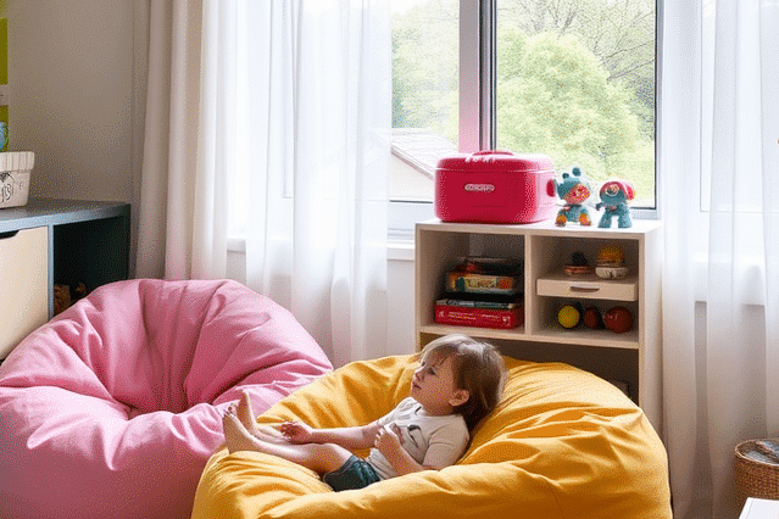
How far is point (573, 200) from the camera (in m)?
3.154
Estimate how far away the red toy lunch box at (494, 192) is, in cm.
315.6
